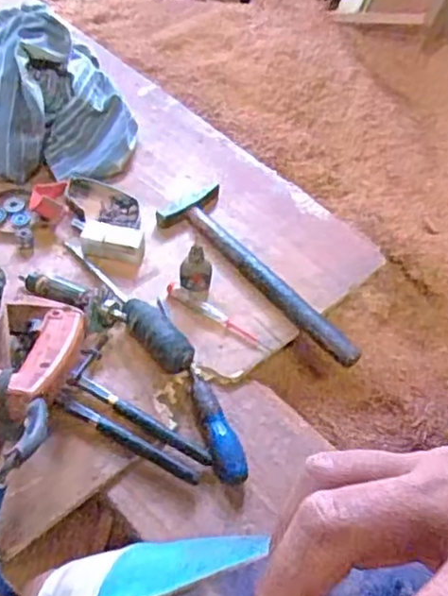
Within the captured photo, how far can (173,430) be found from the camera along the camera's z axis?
63.8cm

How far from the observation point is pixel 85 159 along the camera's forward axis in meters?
0.83

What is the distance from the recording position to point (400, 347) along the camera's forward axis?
0.83 m

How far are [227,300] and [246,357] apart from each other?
7.3cm

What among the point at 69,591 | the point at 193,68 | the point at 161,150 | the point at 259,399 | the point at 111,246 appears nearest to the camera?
the point at 69,591

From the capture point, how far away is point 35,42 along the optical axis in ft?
2.61

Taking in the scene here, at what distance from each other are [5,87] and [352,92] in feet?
1.69

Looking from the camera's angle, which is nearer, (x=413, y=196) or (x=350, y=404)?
(x=350, y=404)

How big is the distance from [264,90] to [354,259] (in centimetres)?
33.1

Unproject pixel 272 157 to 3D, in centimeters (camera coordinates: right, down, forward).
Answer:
(6.5, -19.0, 90.8)

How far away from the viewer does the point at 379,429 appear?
74.1 centimetres

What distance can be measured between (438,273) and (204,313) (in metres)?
0.32

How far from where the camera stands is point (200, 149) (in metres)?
0.88

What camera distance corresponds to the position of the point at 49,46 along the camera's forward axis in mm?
808

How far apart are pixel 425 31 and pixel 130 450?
82.3 cm

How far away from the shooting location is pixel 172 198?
2.727 feet

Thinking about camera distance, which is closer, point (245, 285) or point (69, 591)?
point (69, 591)

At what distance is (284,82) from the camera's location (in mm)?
982

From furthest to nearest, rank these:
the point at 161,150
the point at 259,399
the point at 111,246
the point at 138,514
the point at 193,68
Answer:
the point at 193,68
the point at 161,150
the point at 111,246
the point at 259,399
the point at 138,514

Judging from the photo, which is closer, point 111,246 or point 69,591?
point 69,591

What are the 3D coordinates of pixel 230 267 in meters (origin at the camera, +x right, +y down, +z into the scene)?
(0.007, -0.034, 0.750)

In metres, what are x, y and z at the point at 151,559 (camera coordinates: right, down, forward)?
(-0.056, 0.204, 0.513)

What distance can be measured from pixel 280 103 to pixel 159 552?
2.198ft
